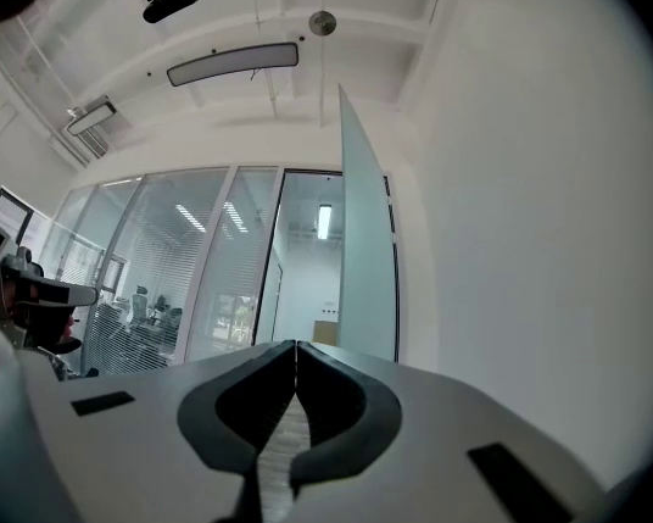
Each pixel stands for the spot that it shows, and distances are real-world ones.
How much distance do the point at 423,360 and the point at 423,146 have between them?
172.8 cm

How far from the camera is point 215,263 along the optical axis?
1.144 metres

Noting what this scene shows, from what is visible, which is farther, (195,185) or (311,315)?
(311,315)

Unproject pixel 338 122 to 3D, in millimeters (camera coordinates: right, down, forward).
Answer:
(167, -1507, 1717)

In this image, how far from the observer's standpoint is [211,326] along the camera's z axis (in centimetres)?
102.1

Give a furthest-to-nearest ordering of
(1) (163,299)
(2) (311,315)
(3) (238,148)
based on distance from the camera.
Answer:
(2) (311,315) > (3) (238,148) > (1) (163,299)

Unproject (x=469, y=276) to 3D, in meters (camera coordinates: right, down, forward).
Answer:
(0.806, 0.090, 0.929)

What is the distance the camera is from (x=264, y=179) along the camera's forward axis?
1396 mm

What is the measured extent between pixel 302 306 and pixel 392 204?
3679mm

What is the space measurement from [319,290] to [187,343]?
3.834m

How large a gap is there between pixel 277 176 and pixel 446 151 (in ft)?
4.427

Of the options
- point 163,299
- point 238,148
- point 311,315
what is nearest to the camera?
point 163,299

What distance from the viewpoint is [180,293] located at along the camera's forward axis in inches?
41.02

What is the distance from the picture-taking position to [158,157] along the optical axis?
142.1 cm

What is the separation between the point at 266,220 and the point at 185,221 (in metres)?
0.699

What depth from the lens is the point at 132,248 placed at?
1089 mm

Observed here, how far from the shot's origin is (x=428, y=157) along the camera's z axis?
54.63 inches

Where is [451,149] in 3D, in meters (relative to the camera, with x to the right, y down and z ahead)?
(0.921, -0.776, 1.087)

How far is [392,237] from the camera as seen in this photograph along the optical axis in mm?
1318

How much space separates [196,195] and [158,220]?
1.359 feet

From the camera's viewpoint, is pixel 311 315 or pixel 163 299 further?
pixel 311 315

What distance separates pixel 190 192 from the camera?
131.0 centimetres

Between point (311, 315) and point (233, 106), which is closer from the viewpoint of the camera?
point (233, 106)
